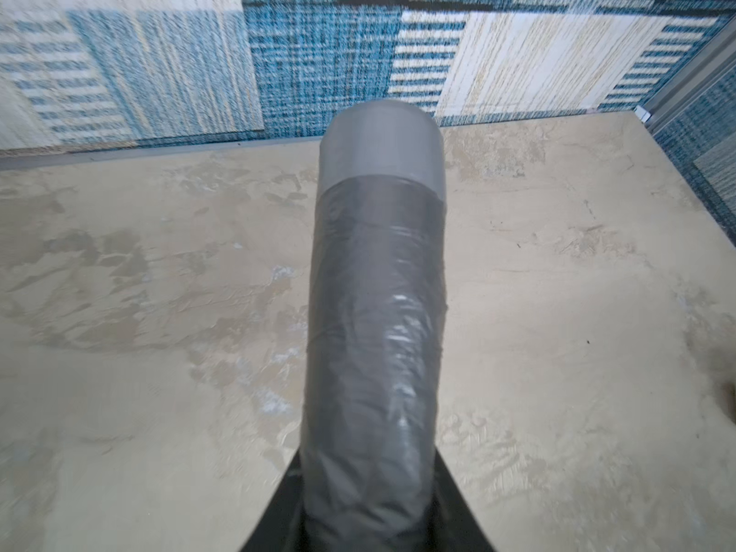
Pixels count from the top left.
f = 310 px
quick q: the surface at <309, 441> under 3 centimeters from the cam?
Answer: no
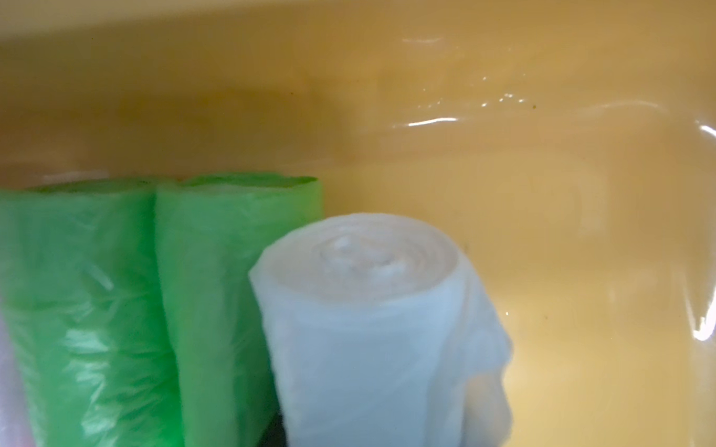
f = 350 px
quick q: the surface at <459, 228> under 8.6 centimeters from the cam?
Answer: no
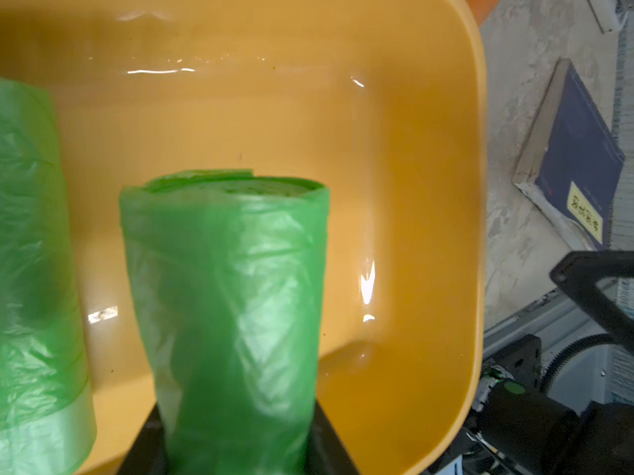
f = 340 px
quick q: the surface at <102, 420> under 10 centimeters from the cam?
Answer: no
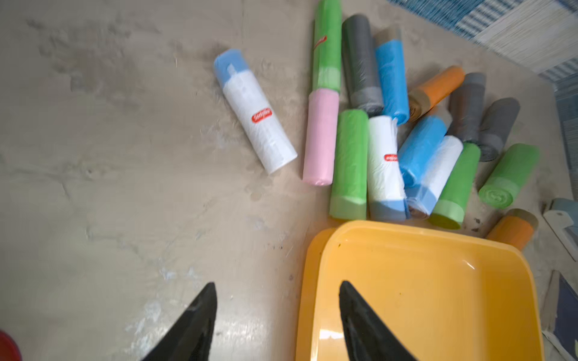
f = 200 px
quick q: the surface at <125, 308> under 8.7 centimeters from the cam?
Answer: no
